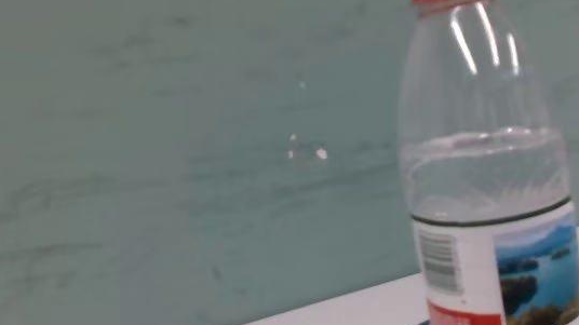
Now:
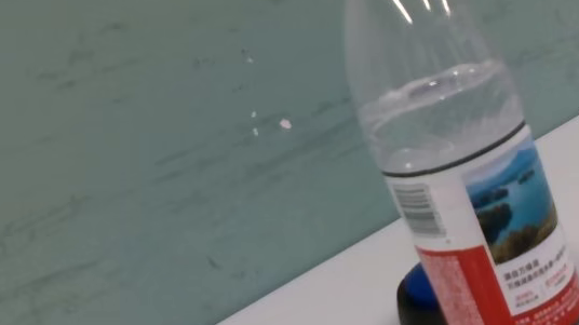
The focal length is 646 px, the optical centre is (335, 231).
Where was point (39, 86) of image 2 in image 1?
[92, 62]
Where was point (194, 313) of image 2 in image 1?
[187, 321]
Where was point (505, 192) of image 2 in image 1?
[534, 265]
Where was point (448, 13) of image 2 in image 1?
[516, 70]
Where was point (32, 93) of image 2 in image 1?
[84, 67]
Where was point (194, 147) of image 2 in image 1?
[228, 156]
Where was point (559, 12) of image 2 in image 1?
out of view
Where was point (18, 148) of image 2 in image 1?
[57, 117]
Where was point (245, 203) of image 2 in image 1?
[264, 223]
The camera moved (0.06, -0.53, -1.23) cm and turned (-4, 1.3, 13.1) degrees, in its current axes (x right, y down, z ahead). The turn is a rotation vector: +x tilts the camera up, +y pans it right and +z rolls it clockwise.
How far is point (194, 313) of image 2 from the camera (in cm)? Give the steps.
Same point in image 1: (187, 321)
Lens distortion: small
With the camera's turn undone = (187, 321) rotated by (4, -1.3, -13.1) degrees = (192, 309)
Disparity in y = 309 - 313 = -4 px, too small to triangulate
Estimated depth ≈ 53.3 cm
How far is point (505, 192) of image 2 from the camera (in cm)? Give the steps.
Same point in image 1: (534, 265)
Lens distortion: small
With the camera's turn undone = (534, 265) rotated by (4, -1.3, -13.1) degrees = (516, 176)
Disparity in y = 176 - 192 = -16 px
Pixels from centre = 176 - 231 = -55 px
Depth = (focal length · move down - pixels from centre · move ahead) / disparity = (646 · (-0.53) - (-55) · (-1.23)) / (-16) = (-342.38 - 67.65) / (-16) = -410.03 / (-16) = 25.6 cm
